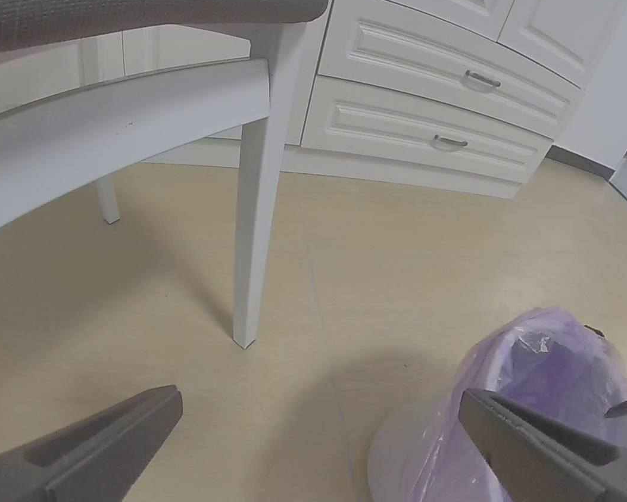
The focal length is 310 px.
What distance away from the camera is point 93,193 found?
23.13 inches

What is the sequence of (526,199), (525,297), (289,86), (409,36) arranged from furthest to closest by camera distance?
(526,199)
(525,297)
(409,36)
(289,86)

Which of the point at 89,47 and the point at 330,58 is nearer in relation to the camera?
the point at 89,47

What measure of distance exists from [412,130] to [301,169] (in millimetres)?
302

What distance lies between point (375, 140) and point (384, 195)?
0.494 feet

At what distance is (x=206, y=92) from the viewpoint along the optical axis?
14.7 cm

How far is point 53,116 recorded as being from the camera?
0.088 m

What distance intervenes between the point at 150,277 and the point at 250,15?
476 millimetres

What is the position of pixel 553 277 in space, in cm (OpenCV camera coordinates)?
(67.4, 8.0, 72.9)

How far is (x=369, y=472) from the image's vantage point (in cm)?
34.6

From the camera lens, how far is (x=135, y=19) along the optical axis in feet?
0.244

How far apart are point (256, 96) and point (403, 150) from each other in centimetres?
67.2

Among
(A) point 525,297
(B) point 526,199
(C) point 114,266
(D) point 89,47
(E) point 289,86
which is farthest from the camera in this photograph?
(B) point 526,199

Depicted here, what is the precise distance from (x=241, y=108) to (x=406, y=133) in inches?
26.01

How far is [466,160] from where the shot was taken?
0.817 meters

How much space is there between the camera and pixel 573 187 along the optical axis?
1.333 m

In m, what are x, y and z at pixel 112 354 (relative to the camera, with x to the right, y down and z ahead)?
(-0.289, 0.150, 0.386)

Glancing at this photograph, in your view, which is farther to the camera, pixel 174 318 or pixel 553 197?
pixel 553 197

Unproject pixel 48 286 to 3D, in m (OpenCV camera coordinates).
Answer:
(-0.447, 0.064, 0.421)

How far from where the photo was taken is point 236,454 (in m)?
0.341

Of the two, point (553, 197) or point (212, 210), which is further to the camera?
point (553, 197)

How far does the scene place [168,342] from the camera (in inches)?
16.64

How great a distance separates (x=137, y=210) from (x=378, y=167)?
608 millimetres
